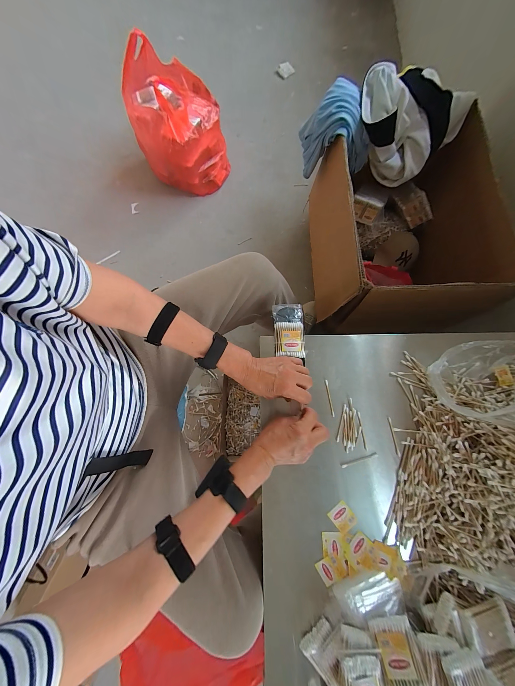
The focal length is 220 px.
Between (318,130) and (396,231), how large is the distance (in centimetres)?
46.1

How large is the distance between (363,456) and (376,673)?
0.274 m

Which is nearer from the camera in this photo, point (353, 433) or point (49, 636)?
point (49, 636)

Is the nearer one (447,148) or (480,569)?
(480,569)

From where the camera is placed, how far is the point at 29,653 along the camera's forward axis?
158 millimetres

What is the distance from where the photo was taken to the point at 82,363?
23.6 centimetres

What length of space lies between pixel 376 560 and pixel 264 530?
0.648 ft

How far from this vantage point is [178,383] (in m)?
0.436

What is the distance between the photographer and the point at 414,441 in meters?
0.423

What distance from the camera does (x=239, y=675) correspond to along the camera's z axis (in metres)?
0.507

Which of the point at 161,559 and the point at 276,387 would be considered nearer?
the point at 161,559

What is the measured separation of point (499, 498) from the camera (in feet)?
1.098

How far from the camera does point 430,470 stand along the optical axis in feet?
1.307

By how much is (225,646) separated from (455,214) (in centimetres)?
127.9

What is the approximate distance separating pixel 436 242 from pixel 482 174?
0.221 meters

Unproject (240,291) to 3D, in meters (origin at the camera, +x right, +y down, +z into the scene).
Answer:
(-0.035, -0.107, 0.465)

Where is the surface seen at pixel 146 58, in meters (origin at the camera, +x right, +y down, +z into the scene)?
(-0.424, -1.089, 0.852)

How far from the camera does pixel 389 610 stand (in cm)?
35.3

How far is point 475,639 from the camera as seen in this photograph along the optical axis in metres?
0.319

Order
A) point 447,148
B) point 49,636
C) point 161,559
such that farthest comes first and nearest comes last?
point 447,148
point 161,559
point 49,636

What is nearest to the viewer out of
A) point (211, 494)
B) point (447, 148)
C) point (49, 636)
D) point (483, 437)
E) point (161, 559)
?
point (49, 636)

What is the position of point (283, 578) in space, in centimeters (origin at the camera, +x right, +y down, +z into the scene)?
(4.7, 42.2, 39.9)

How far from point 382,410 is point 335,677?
0.400 meters
